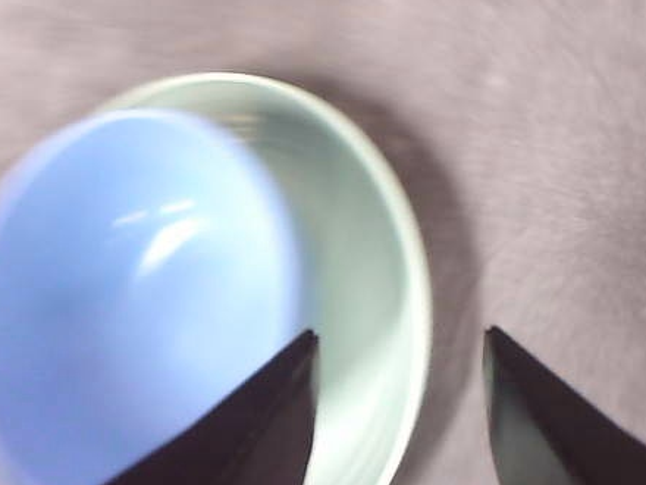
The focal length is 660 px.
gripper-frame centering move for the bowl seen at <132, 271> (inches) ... left: 4.4 and down: 2.3
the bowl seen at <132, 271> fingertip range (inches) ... 7.4
